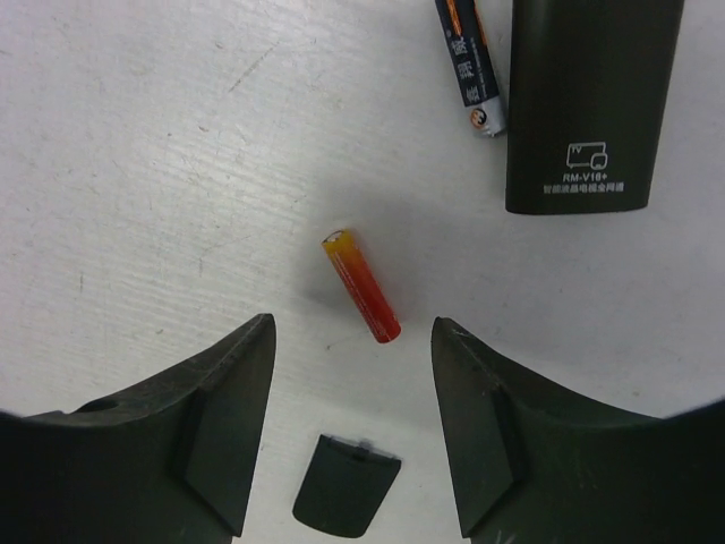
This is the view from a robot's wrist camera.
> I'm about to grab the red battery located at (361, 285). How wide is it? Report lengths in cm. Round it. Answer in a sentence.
The width of the red battery located at (361, 285) is 1 centimeter.
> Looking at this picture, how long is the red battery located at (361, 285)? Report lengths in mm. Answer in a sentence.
Based on the photo, the length of the red battery located at (361, 285) is estimated at 44 millimeters.
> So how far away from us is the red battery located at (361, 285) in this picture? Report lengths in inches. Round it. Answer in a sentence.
The range from the camera to the red battery located at (361, 285) is 6 inches.
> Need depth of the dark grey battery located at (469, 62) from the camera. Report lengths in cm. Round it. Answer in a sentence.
From the lens, the dark grey battery located at (469, 62) is about 12 centimeters away.
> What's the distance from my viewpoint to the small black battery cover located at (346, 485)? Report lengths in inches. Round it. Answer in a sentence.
The camera is separated from the small black battery cover located at (346, 485) by 8 inches.
